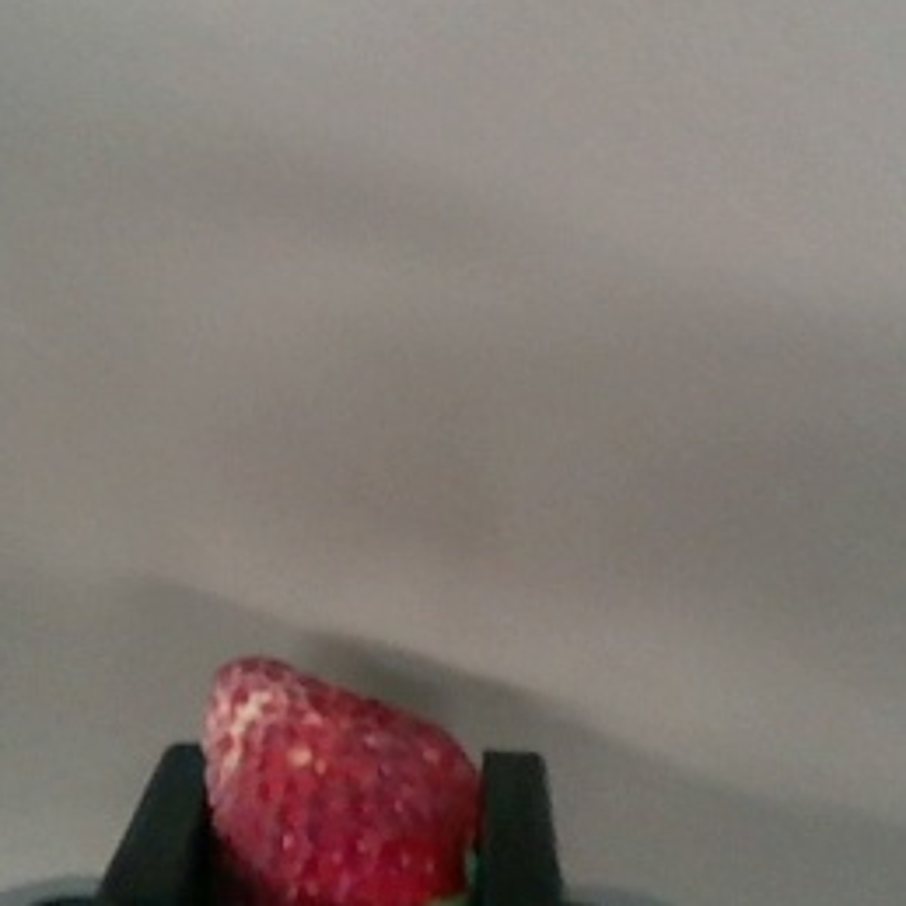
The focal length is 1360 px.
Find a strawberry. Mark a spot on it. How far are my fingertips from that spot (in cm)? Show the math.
Where the fingertips would meet: at (360, 830), depth ≈ 16.4 cm
Strawberry: at (344, 802), depth ≈ 13.6 cm
Forward = object depth - fingertip depth = 13.6 - 16.4 = -2.8 cm
Right of the fingertips ≈ 0.0 cm
Down from the fingertips ≈ -1.3 cm
Distance = √(forward² + right² + down²) = √((-2.8)² + 0.0² + (-1.3)²) = 3.1 cm
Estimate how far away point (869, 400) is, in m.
0.160
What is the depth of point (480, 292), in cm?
16.1
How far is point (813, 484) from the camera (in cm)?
16.2
